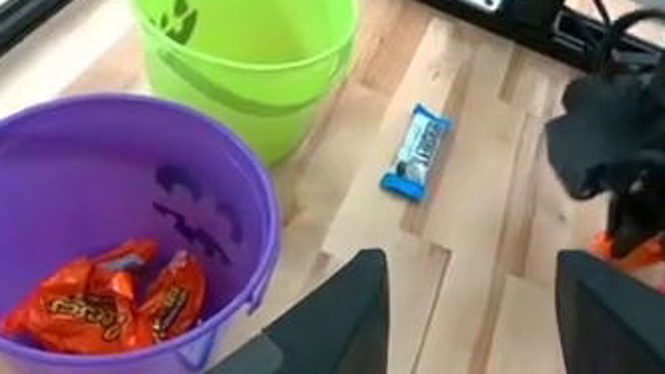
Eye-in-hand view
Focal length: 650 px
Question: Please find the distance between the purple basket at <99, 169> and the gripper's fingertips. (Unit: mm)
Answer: 310 mm.

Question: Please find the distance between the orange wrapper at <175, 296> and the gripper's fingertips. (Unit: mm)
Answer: 304 mm.

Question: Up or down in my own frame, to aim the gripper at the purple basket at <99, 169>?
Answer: Down.

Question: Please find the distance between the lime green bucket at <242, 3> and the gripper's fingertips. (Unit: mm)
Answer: 434 mm.

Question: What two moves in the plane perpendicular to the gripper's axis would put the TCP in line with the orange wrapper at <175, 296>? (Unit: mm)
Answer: 147 mm left, then 142 mm down.

